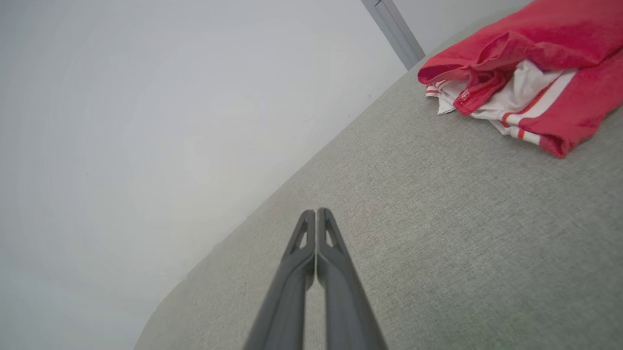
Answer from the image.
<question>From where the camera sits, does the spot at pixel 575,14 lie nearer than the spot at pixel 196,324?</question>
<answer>yes</answer>
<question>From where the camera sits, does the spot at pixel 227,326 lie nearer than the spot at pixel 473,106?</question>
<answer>no</answer>
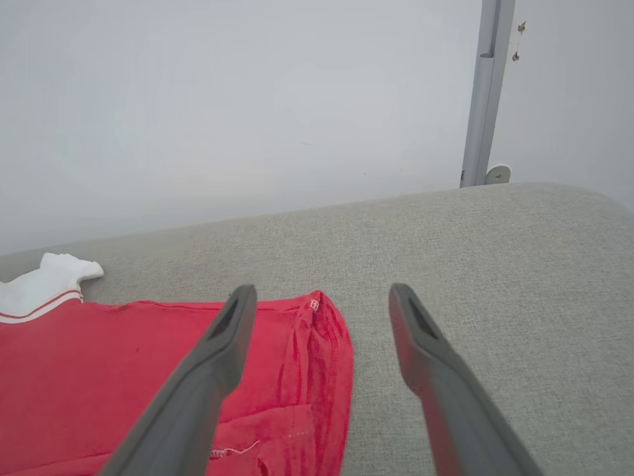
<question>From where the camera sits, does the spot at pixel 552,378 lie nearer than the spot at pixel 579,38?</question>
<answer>yes</answer>
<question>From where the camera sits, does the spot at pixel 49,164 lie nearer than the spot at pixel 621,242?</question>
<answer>no</answer>
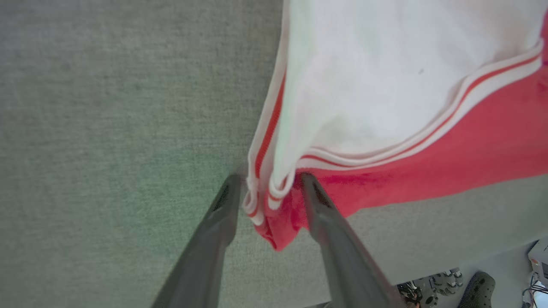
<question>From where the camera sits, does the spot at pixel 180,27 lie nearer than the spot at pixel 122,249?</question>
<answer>yes</answer>
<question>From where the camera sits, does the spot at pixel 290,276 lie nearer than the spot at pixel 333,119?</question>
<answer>no</answer>
